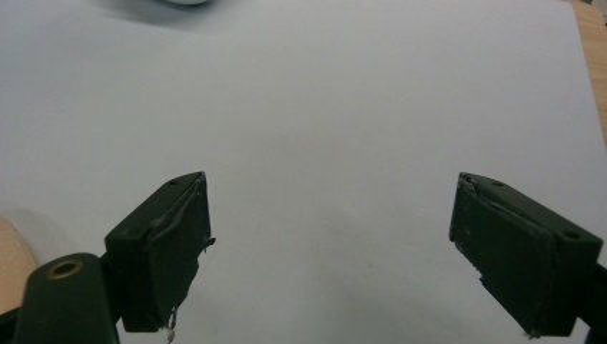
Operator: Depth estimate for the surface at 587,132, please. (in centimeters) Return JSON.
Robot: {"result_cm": 19.8}
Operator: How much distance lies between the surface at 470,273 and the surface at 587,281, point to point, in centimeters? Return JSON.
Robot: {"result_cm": 8.9}
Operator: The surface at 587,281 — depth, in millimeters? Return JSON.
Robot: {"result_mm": 62}
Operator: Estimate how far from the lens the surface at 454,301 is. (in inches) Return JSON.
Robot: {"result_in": 5.4}
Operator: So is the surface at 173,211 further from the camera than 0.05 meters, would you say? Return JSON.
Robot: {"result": true}
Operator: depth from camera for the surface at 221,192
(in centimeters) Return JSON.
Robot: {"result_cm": 17.2}
